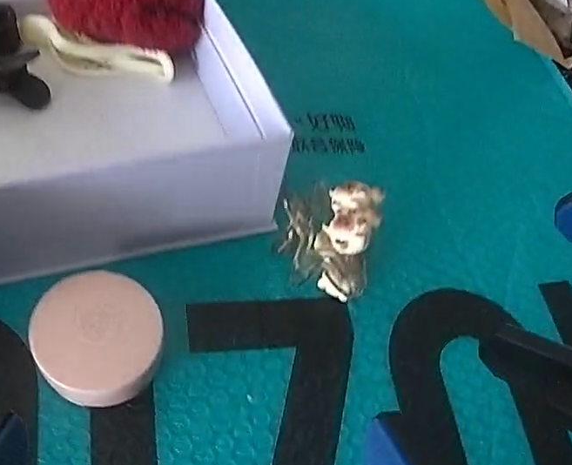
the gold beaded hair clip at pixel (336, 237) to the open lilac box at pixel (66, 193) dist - 106 mm
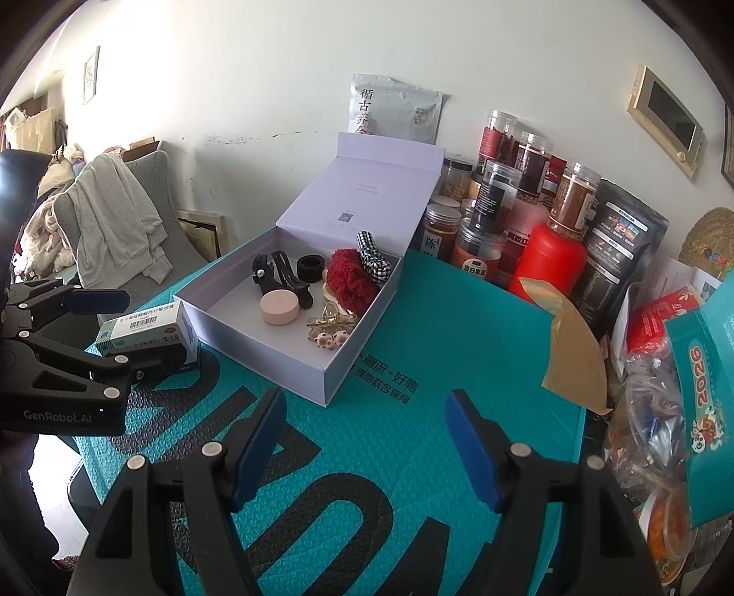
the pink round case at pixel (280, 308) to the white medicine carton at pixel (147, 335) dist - 169 mm
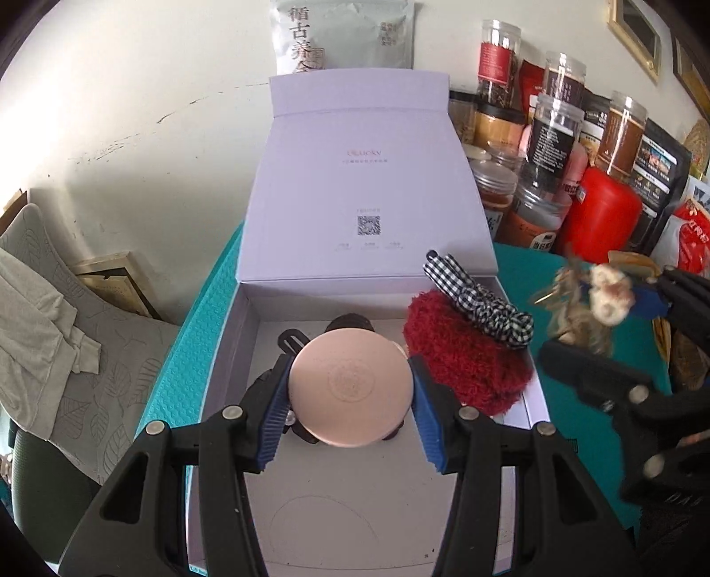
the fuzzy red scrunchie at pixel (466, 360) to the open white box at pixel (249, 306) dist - 183 mm
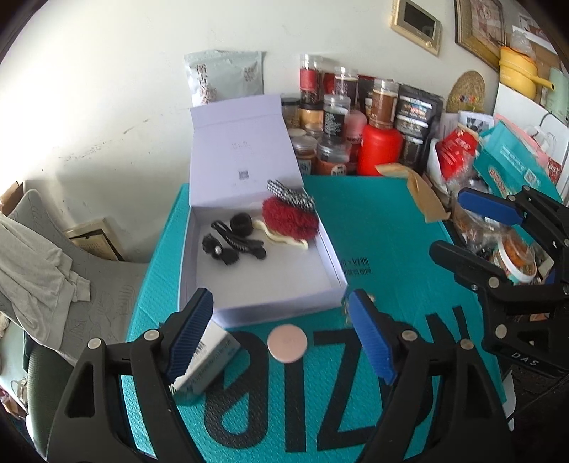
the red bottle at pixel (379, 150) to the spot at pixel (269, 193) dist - 281 mm
